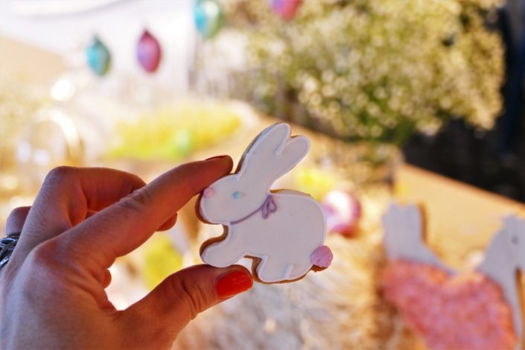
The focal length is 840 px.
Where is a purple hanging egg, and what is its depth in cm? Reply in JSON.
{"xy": [149, 52], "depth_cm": 96.5}
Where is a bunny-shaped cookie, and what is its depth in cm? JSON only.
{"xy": [266, 214], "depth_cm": 42.5}
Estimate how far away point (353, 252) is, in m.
0.596
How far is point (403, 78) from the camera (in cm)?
74.2
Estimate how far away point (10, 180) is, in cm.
91.4
